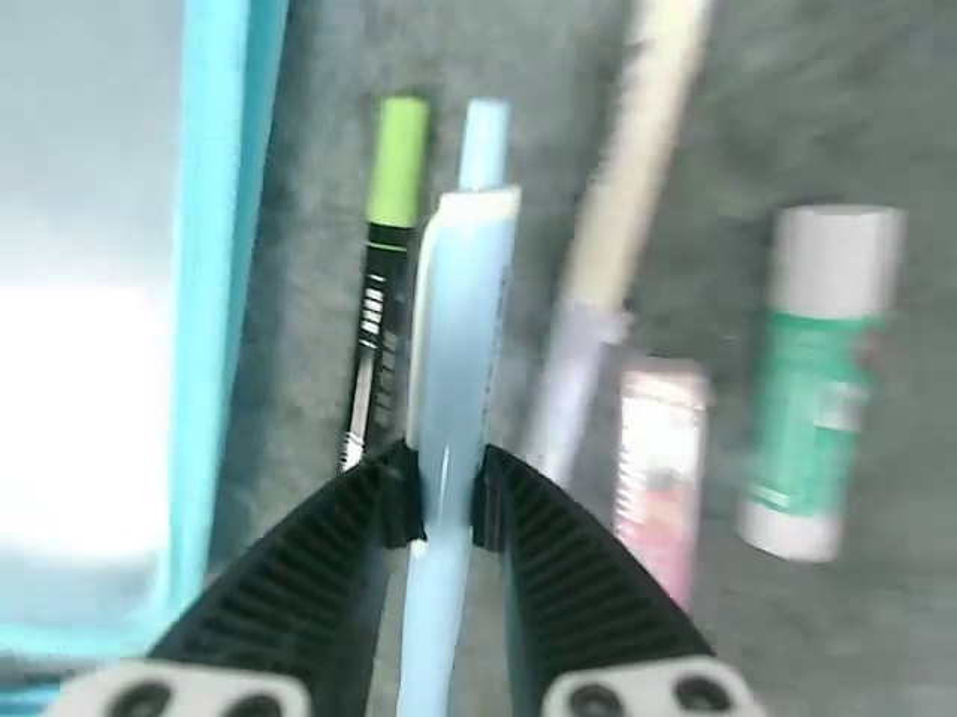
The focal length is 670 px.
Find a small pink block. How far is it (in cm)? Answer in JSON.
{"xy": [661, 450], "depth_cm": 15.4}
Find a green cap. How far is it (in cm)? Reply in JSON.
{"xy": [392, 196], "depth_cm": 14.4}
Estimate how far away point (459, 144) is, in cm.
14.7
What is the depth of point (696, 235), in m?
0.153
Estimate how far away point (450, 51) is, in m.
0.142
